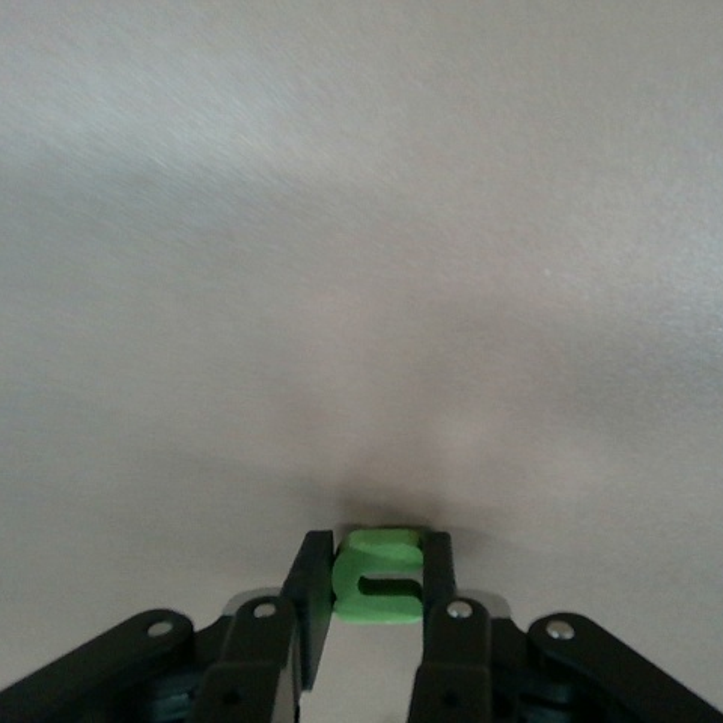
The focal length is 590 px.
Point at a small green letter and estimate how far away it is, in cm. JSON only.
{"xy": [375, 598], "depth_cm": 15.4}
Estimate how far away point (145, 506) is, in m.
0.169
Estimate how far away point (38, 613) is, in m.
0.179
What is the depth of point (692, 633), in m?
0.162
